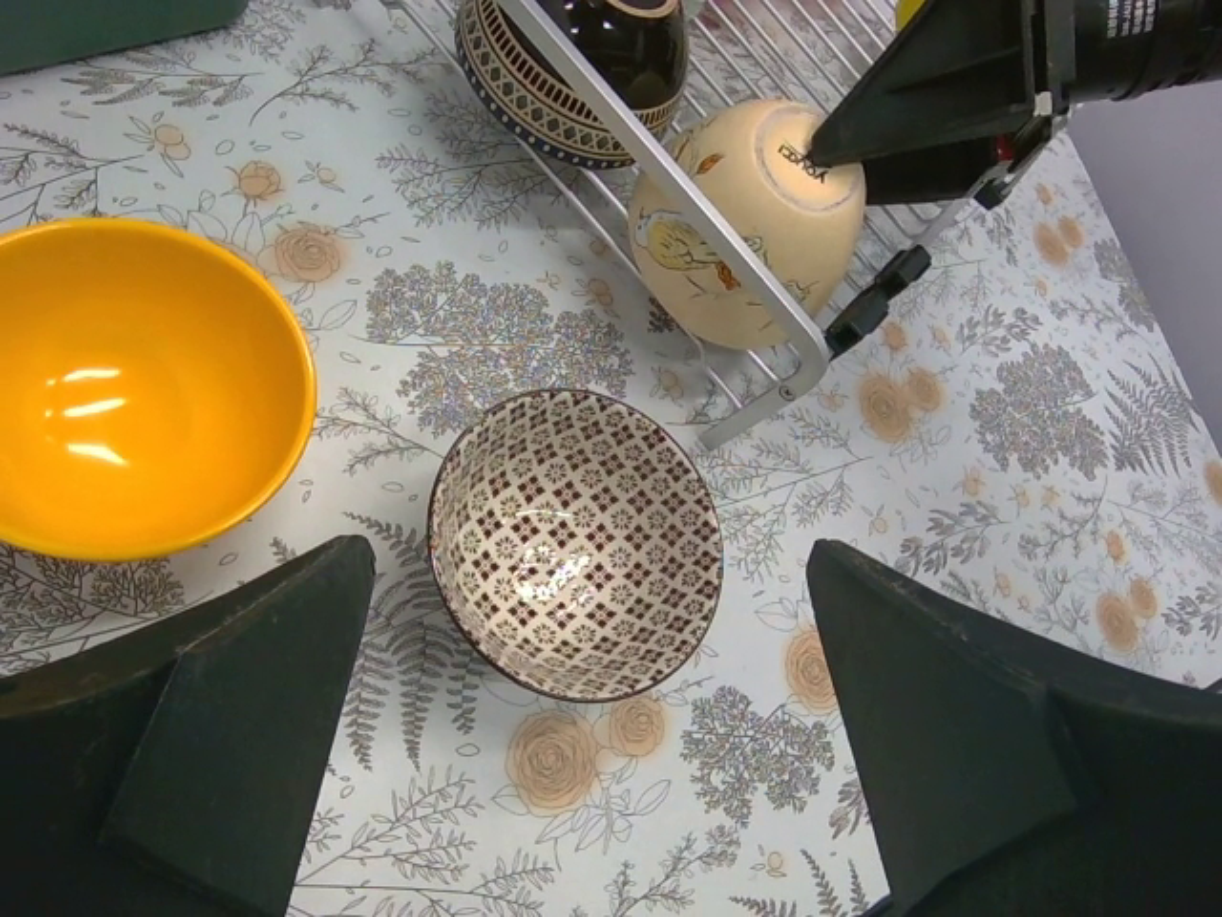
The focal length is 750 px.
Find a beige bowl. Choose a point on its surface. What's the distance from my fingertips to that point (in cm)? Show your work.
Where the fingertips would meet: at (589, 556), depth ≈ 14.9 cm
Beige bowl: at (575, 535), depth ≈ 32.6 cm
Ahead = object depth − fingertip depth = 32.6 − 14.9 = 17.7 cm
Right of the fingertips ≈ -0.7 cm
Down from the fingertips ≈ 1.2 cm
Straight-line distance = √(ahead² + right² + down²) = √(17.7² + (-0.7)² + 1.2²) = 17.8 cm
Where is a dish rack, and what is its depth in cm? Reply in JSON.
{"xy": [757, 48], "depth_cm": 50.9}
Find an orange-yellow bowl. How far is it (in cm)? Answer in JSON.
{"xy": [159, 386], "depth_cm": 26.0}
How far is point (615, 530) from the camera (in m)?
0.33
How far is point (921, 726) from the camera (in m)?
0.10
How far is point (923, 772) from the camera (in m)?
0.10
